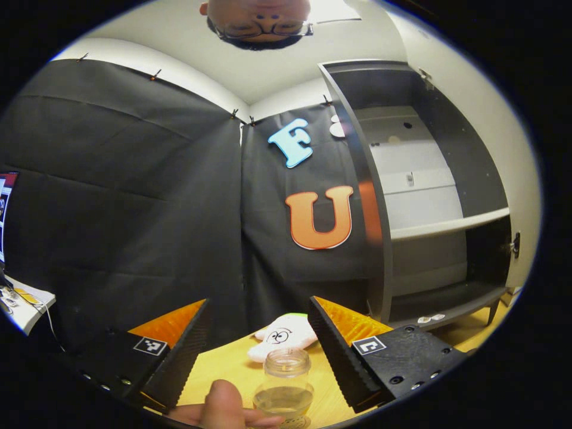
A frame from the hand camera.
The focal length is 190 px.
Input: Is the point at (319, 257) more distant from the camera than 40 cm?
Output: yes
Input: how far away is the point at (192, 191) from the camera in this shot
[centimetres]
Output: 74.9 cm
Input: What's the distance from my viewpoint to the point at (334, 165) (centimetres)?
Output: 83.3 cm
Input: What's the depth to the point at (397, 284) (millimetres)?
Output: 437 mm
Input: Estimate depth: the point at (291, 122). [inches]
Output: 40.2 in
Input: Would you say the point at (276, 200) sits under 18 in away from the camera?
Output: no
